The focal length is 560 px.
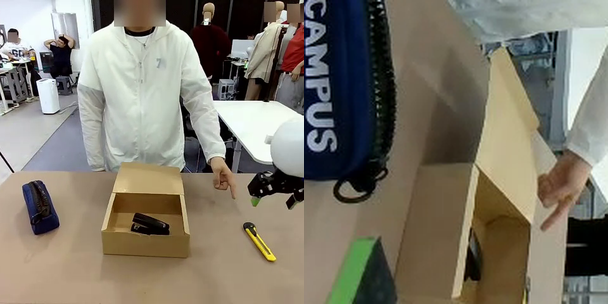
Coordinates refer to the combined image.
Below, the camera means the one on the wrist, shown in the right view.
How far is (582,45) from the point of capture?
1.662 m

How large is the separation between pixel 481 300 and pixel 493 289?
0.091 ft

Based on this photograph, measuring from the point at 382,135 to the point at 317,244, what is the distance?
145 millimetres

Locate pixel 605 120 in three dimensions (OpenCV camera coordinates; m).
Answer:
(0.287, -0.059, 1.058)

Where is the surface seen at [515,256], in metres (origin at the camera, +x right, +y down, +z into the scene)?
(0.094, 0.172, 0.907)

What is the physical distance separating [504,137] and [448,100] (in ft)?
0.337

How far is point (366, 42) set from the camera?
506 mm

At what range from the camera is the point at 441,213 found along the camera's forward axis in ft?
2.366

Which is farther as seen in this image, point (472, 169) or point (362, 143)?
point (472, 169)

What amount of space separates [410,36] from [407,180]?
0.195 metres

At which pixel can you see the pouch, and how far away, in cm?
(330, 76), 51.2 cm

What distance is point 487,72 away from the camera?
986mm

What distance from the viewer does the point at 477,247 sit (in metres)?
0.906

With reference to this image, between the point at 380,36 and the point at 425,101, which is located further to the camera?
the point at 425,101

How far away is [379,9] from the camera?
522 mm

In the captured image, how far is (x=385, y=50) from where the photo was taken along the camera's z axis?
52.9cm

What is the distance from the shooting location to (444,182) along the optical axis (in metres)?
0.741
